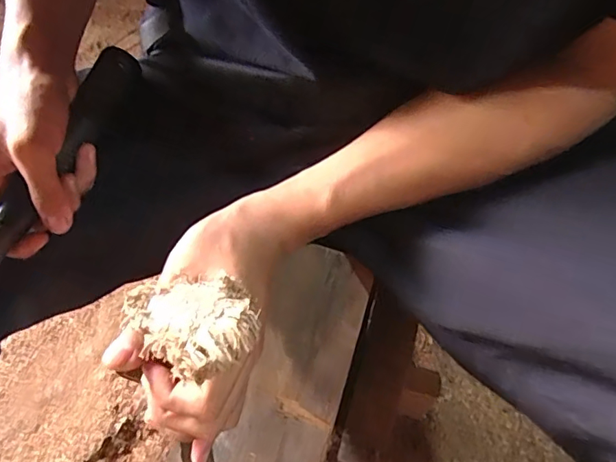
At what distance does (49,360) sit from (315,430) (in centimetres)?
36.2

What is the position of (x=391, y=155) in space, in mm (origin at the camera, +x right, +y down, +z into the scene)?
(50, -47, 311)

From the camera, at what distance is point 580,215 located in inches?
12.30

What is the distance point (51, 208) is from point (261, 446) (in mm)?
224

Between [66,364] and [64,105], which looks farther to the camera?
[66,364]

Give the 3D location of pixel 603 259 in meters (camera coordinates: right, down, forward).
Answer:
(0.164, 0.016, 0.296)

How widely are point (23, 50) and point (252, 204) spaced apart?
0.584 ft

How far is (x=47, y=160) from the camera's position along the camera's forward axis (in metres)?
0.297

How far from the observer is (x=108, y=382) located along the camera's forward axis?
0.533 m

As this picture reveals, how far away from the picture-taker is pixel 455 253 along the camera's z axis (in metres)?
0.322

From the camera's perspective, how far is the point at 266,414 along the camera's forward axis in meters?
0.358

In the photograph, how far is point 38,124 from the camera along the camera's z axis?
291 mm

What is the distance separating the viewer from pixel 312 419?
1.167 ft

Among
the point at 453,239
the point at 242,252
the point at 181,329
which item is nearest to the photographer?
the point at 181,329

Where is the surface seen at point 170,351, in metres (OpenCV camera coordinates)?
(-0.066, 0.057, 0.228)

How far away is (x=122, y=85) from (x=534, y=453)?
51.4 centimetres

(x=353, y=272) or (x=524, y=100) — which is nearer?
(x=524, y=100)

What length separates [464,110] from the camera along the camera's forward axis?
1.003 feet

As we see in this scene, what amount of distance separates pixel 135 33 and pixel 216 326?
418 millimetres

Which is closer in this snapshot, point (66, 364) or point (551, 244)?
point (551, 244)

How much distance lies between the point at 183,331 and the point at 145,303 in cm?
2.9

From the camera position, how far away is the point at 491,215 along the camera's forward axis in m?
0.327

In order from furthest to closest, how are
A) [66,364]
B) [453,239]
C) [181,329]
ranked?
[66,364]
[453,239]
[181,329]
